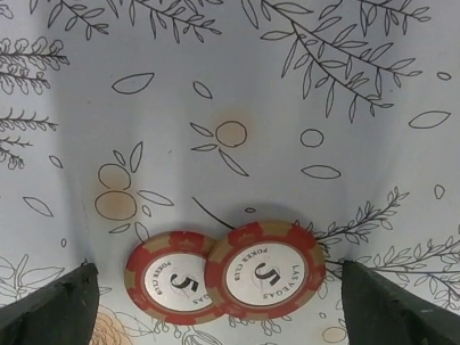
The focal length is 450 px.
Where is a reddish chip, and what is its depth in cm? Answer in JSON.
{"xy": [264, 271], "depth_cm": 14.4}
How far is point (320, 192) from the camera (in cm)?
13.4
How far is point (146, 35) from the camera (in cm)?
10.9
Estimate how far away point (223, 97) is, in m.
0.118
